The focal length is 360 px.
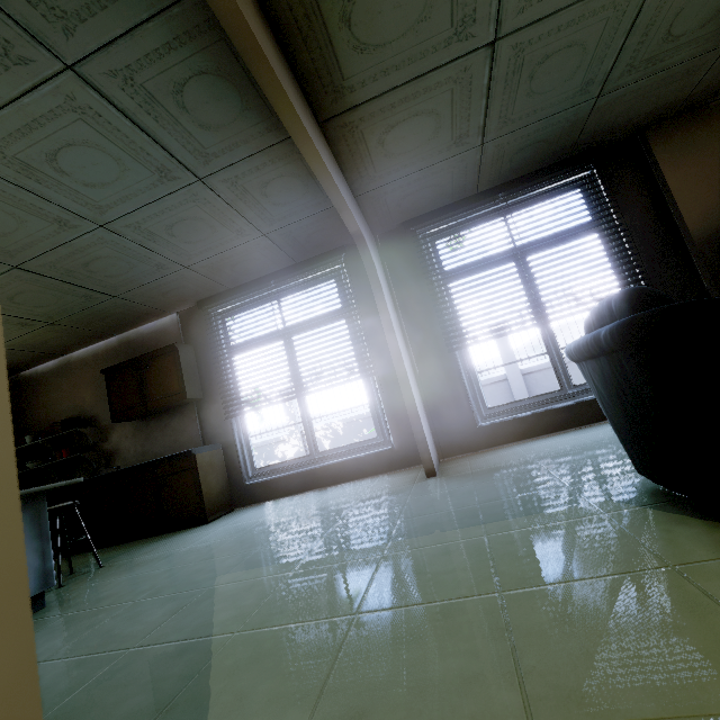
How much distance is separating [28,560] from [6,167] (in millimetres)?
2584

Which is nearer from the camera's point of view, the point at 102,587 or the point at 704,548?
the point at 704,548

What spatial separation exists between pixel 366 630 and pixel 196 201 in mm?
3268

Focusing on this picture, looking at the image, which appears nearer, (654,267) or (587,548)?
(587,548)

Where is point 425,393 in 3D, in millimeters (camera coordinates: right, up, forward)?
(757, -382, 4141)

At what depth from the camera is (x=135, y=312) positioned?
4.77m

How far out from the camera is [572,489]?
1948 mm

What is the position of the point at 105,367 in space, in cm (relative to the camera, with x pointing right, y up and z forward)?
(-378, -11, 534)

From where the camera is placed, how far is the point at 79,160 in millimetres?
2414

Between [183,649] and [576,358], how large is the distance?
6.82 feet

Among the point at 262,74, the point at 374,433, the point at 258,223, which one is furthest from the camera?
the point at 374,433

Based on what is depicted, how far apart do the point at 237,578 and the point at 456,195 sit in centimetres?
410

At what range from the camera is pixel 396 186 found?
142 inches

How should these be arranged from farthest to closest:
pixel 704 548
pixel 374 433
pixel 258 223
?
pixel 374 433, pixel 258 223, pixel 704 548

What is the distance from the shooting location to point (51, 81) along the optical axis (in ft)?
6.31

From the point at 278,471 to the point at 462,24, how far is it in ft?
14.6

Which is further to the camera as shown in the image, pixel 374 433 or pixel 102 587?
pixel 374 433

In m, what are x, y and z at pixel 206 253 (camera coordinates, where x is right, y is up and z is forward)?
(-1.66, 1.15, 3.88)

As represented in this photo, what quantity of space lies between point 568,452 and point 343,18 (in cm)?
323

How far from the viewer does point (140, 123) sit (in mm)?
2275

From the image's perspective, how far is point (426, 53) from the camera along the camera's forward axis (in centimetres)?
233

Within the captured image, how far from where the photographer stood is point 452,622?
1083mm

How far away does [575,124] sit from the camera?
134 inches
